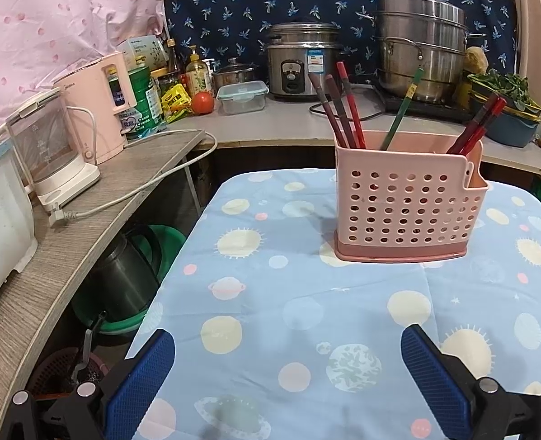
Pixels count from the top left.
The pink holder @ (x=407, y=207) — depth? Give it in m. That's 0.274 m.
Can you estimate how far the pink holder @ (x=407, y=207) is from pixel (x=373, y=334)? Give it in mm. 139 mm or so.
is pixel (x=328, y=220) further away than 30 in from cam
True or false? false
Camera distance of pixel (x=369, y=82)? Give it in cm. The depth is 101.1 cm.
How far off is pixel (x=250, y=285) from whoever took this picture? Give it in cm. 32.2 cm or so.
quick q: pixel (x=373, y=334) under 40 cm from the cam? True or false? true
